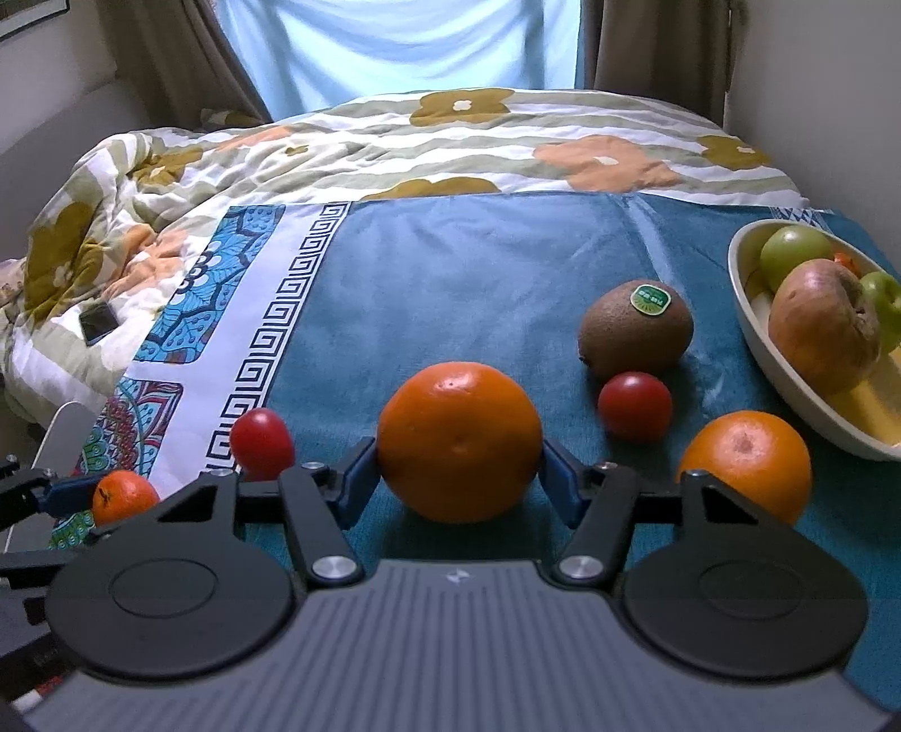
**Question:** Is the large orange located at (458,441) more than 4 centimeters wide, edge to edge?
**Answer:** Yes

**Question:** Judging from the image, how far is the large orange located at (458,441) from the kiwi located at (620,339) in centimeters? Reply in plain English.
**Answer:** I'd say 10 centimeters.

